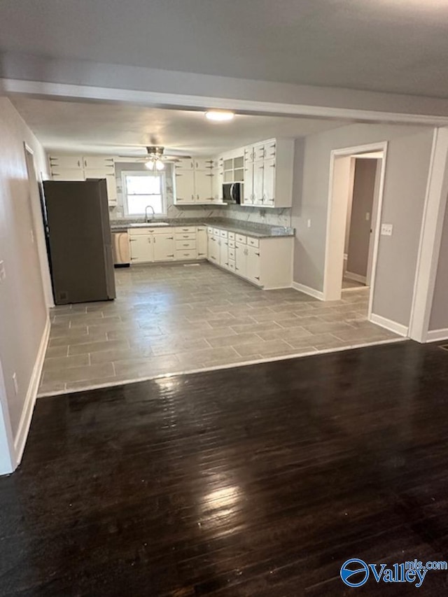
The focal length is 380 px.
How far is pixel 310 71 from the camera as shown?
247 centimetres

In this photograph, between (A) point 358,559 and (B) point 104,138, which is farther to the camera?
(B) point 104,138

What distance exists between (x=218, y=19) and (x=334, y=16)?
0.53 metres

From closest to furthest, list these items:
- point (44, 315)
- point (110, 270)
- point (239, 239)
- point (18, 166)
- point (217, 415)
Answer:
point (217, 415) → point (18, 166) → point (44, 315) → point (110, 270) → point (239, 239)

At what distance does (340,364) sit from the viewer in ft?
11.7

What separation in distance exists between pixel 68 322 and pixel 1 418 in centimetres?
276

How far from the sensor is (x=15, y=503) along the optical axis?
6.48 ft

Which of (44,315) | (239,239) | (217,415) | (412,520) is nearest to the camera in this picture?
(412,520)

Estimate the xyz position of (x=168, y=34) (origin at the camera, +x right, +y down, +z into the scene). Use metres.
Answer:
(-0.28, -1.34, 1.92)

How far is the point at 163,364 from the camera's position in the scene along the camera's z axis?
3559mm

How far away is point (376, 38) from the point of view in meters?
1.97

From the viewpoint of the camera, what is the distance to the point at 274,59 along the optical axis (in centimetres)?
225

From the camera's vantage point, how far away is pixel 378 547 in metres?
1.71

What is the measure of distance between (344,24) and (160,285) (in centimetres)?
528

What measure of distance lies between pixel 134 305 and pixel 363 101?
3.83 metres

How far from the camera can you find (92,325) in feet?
15.2

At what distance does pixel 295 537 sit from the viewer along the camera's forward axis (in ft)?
5.79

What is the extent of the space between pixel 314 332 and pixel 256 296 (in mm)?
1671

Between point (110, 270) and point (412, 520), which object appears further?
point (110, 270)

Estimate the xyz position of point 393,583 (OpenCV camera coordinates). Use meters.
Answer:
(0.70, 1.17, 1.56)

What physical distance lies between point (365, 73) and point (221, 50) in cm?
104

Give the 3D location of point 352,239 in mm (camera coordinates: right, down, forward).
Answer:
(2419, -1121, 7156)
